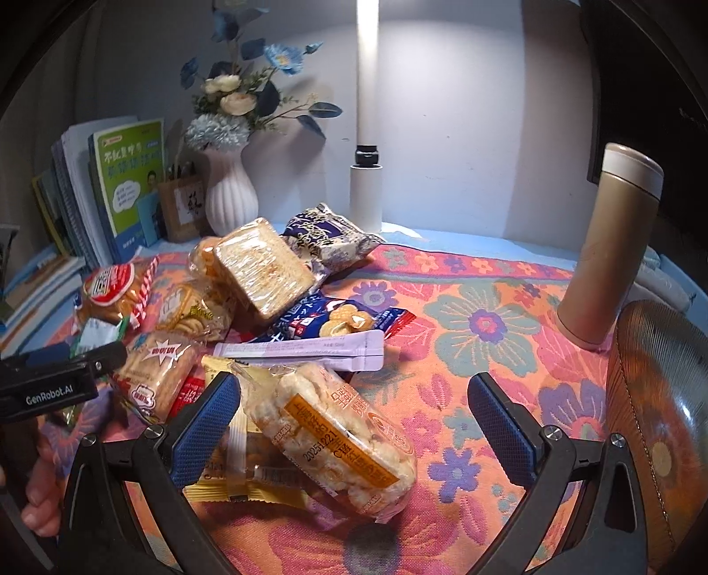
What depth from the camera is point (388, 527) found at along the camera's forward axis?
0.336 ft

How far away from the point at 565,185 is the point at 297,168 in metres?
0.498

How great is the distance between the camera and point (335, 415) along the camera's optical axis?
9.5cm

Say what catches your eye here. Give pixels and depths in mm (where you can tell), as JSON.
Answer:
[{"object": "blue cookie bag", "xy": [336, 322], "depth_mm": 179}, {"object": "woven bowl", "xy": [655, 420]}, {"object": "purple sachet", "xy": [309, 354], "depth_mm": 161}, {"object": "lamp post", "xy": [366, 194], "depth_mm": 365}, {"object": "toast block", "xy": [265, 274], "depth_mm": 201}, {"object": "yellow packet", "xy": [235, 481], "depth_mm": 102}]

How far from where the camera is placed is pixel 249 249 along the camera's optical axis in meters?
0.200

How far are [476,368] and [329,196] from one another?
1.236ft

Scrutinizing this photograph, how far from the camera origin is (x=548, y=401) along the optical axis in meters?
0.156

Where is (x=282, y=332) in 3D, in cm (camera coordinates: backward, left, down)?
(-20.2, 5.2, 2.8)

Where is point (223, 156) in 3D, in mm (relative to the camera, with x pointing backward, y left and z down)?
(-346, 197, -215)

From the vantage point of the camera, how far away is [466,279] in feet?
0.964

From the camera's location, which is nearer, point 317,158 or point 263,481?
point 263,481

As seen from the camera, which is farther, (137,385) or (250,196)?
(250,196)

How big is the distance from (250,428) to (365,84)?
39.1 centimetres

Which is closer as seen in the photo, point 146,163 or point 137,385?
point 137,385

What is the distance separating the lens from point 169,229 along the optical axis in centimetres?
43.1

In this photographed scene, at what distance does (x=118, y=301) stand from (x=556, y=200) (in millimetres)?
668

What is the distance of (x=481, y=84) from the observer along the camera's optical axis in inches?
11.84

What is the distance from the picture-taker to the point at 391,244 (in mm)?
321
